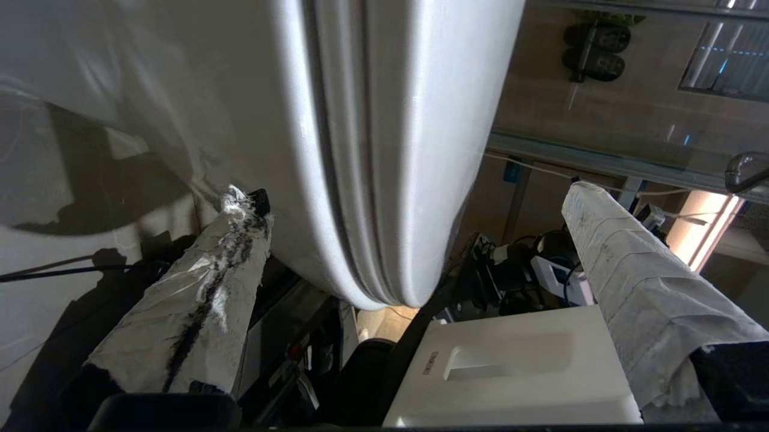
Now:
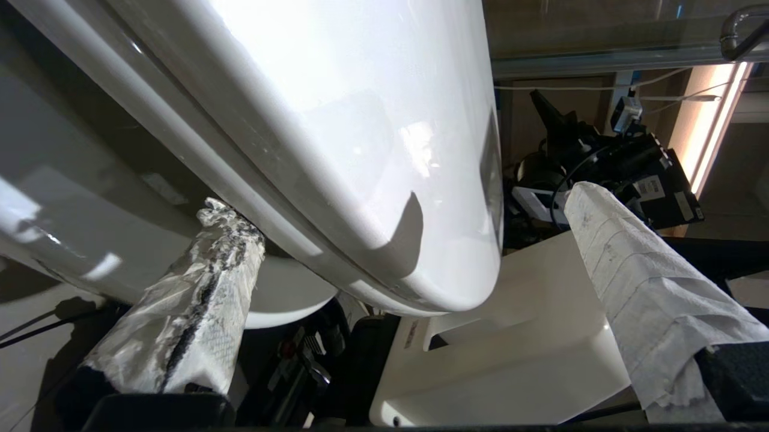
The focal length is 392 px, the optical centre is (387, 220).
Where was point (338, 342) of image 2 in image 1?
[327, 360]
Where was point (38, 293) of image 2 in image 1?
[86, 235]
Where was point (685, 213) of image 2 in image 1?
hidden
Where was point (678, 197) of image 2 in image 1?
hidden
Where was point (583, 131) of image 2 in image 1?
hidden
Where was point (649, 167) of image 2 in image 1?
hidden
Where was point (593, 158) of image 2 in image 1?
hidden
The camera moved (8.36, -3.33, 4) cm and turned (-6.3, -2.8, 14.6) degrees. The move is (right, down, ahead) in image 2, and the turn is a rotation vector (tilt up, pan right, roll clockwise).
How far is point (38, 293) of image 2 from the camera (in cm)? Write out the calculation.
In image 1: (86, 235)
Lens distortion: small
Corrected for the turn = (86, 235) rotated by (6.3, 2.8, -14.6) degrees = (125, 262)
Shift in x = 125 - 38 = 87 px
Pixels from centre = 125 - 387 = -262 px
Depth = (focal length * move right - pixels from centre * move ahead) / shift = (392 * 8.36 - (-262) * 4) / 87 = (3277.12 - (-1048)) / 87 = 4325.12 / 87 = 49.7 cm
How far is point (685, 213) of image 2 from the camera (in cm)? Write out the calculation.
In image 1: hidden, so can't triangulate
Depth ~ 96.3 cm
